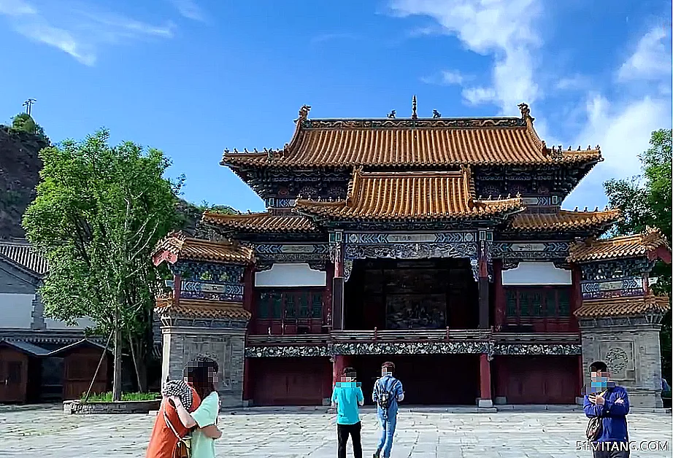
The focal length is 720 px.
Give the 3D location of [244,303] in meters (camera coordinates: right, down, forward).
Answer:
(-2.93, 2.37, 23.11)

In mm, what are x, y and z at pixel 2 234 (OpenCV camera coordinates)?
(-25477, 418, 55156)

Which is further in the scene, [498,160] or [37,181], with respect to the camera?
[37,181]

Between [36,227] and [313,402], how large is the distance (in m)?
12.6

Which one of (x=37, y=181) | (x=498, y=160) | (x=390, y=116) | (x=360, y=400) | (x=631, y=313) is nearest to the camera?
(x=360, y=400)

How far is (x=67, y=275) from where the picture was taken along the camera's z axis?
26.8 m

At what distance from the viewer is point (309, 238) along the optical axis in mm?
23594

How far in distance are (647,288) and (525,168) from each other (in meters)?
5.88

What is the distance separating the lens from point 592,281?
22.3 m

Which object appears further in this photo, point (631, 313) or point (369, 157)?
point (369, 157)

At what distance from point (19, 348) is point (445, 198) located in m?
17.9

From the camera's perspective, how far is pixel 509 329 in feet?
74.6

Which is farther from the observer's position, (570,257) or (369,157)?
(369,157)

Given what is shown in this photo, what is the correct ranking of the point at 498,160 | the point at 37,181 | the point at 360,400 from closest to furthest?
the point at 360,400
the point at 498,160
the point at 37,181

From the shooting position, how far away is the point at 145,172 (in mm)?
27516

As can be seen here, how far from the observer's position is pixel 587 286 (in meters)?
22.4

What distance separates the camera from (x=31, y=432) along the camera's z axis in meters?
16.7

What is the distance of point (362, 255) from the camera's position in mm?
22469

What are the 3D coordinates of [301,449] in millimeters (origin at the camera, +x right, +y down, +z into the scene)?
(-595, 3791, 12414)

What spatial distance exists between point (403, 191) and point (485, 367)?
6.46 meters

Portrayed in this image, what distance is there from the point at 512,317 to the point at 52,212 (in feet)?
55.3

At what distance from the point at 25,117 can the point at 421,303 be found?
2316 inches

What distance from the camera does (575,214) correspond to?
78.8ft
